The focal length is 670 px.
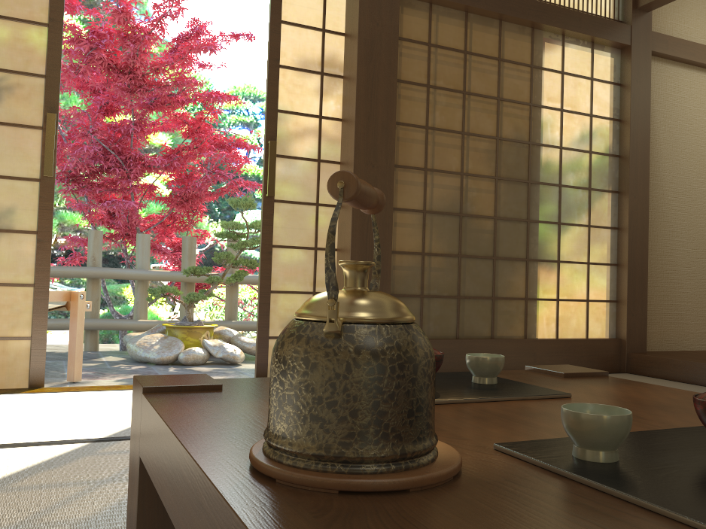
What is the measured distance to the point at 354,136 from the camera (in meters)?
3.66

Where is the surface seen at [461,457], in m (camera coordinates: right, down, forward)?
(0.11, 0.20, 0.68)

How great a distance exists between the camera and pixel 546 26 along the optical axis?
4252mm

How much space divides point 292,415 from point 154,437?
0.39m

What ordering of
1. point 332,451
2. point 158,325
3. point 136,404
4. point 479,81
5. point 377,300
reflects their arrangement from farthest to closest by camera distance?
point 158,325, point 479,81, point 136,404, point 377,300, point 332,451

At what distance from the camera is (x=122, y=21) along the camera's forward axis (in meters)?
5.37

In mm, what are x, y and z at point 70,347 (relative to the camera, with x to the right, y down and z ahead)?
(-1668, 489, 3968)

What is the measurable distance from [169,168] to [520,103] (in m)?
3.53

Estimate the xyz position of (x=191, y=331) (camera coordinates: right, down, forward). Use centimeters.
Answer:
(-127, 53, 527)

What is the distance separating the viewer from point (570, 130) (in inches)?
173

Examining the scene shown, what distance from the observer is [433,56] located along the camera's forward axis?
3.98 m

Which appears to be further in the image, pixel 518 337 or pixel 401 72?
pixel 518 337

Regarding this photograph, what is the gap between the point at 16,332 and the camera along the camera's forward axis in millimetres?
3144

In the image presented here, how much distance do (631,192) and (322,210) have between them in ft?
7.16

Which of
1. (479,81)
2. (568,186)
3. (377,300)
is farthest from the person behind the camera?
(568,186)

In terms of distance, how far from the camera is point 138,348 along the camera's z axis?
499 centimetres

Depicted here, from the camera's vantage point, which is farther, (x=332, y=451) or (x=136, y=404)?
(x=136, y=404)

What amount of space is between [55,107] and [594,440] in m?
3.17

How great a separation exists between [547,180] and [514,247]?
52 centimetres

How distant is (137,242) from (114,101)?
1.54 metres

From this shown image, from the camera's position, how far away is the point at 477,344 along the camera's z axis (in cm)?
402

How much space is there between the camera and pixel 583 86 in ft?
14.6

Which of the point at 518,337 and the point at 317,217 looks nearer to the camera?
the point at 317,217
